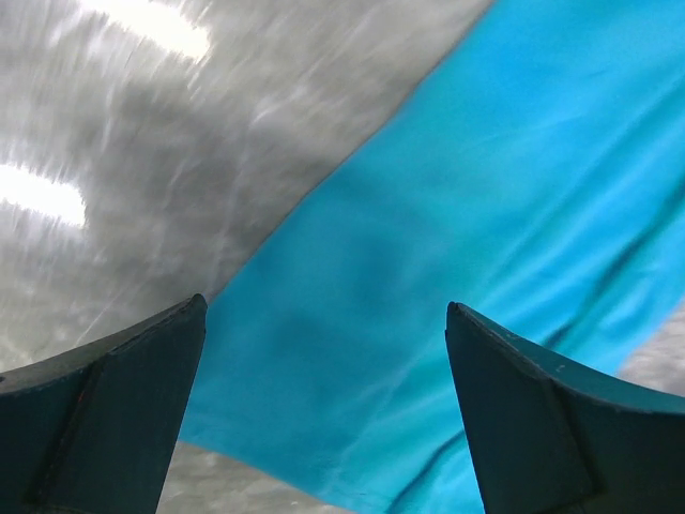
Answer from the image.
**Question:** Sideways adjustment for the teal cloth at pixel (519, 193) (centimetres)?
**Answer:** right 9.2 centimetres

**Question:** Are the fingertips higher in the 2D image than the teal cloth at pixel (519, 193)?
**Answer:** no

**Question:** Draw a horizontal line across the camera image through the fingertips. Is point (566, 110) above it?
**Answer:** yes

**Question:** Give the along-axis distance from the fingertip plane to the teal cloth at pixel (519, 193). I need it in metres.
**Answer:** about 0.075 metres

